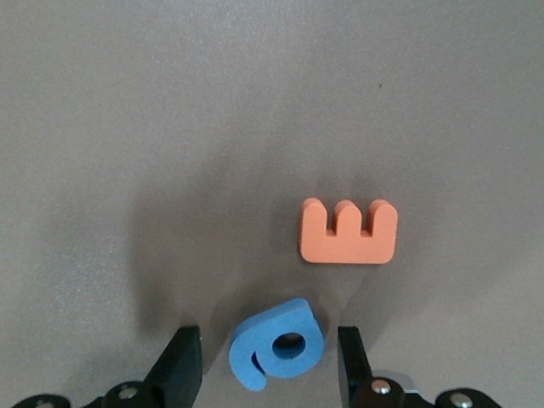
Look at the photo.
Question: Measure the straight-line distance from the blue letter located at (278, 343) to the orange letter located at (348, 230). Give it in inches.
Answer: 2.0 in.

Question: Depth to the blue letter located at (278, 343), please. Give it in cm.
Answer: 16.0 cm.

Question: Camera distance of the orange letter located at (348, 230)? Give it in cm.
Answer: 14.4 cm.

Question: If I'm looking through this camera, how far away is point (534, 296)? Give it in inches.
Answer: 6.3 in.

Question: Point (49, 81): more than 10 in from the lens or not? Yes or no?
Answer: No.

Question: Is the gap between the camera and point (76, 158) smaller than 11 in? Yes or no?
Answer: Yes.

